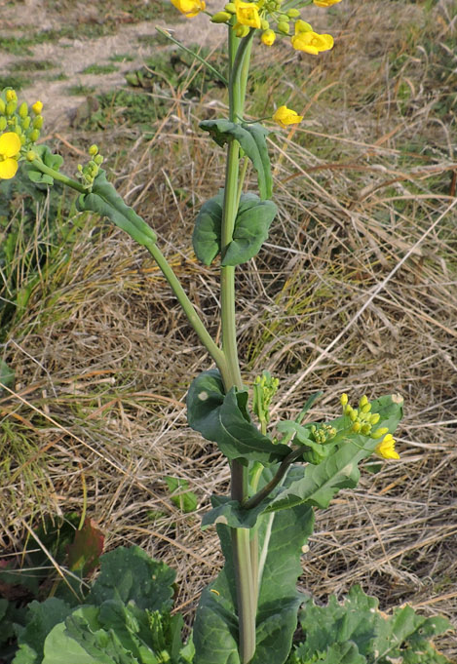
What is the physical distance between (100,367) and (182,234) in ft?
2.27

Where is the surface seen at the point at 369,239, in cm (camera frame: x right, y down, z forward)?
(56, -36, 304)

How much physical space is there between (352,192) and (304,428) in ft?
7.65

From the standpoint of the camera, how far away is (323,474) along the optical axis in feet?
3.71

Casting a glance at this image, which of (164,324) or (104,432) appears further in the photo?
(164,324)

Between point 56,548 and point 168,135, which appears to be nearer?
point 56,548

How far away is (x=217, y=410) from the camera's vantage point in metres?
1.16

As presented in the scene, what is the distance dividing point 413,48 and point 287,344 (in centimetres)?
269

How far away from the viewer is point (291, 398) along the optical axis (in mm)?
2705

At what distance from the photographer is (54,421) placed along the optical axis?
2.41 metres

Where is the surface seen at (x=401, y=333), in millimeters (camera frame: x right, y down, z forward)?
(684, 11, 2992)

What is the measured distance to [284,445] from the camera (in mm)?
1114

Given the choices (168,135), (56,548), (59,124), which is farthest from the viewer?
(59,124)

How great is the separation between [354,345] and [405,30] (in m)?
2.78

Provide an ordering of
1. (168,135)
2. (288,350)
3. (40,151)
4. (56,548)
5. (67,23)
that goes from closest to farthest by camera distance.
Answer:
1. (40,151)
2. (56,548)
3. (288,350)
4. (168,135)
5. (67,23)

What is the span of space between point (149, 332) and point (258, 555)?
1469mm

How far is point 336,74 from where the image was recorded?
14.0 feet

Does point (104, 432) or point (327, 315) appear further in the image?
point (327, 315)

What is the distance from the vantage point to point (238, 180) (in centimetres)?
117

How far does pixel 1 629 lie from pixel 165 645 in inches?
24.8

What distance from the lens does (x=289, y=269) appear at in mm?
3032

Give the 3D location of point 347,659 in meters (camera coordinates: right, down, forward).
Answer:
(0.25, 0.68, 1.55)

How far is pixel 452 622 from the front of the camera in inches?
82.0
